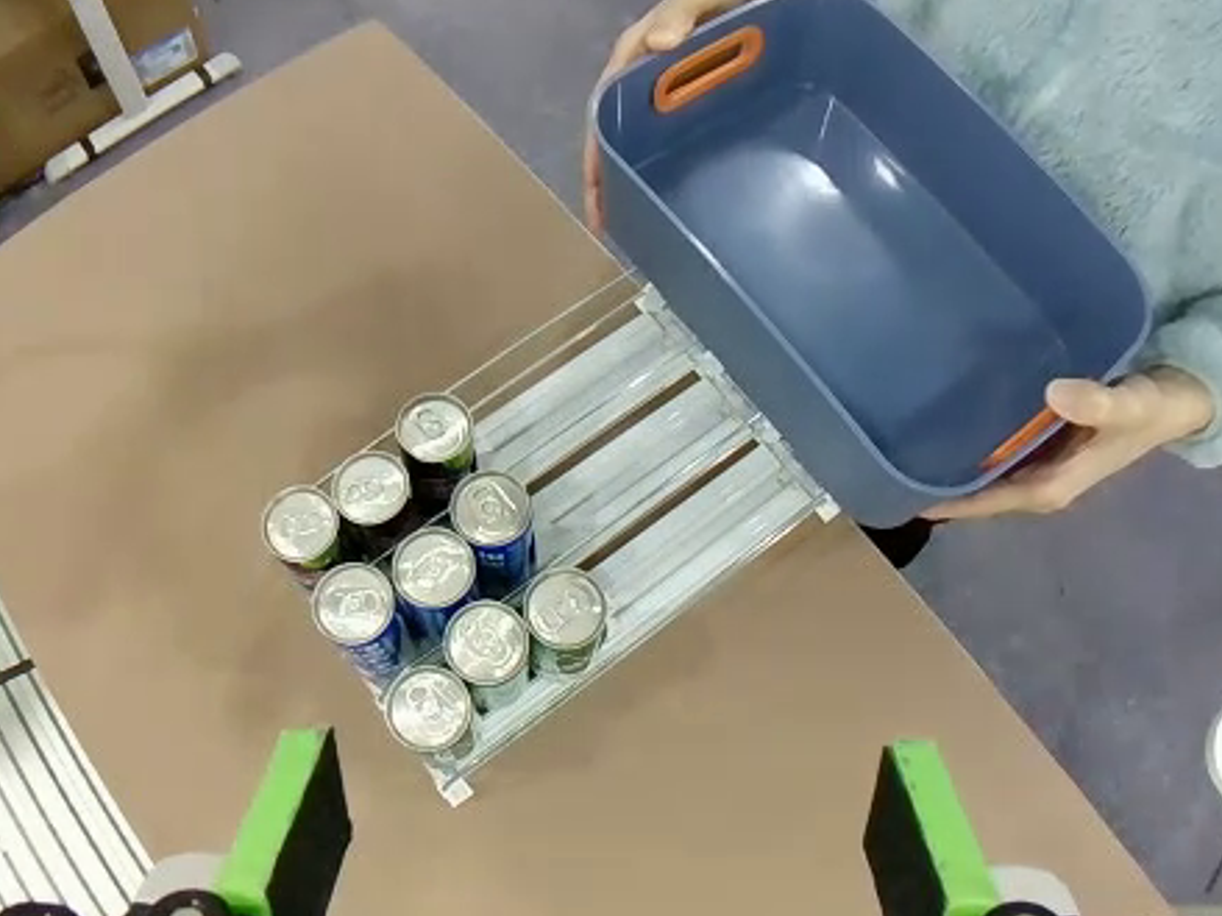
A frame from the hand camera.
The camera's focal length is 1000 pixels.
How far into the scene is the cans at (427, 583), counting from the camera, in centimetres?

The cans at (427, 583) sits about 60.8 cm away.

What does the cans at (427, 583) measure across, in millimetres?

I'd say 50 mm.

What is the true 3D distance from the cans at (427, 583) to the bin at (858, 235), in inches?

About 13.9 in apart.

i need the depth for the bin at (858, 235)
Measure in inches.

The camera is 24.6 in from the bin at (858, 235).

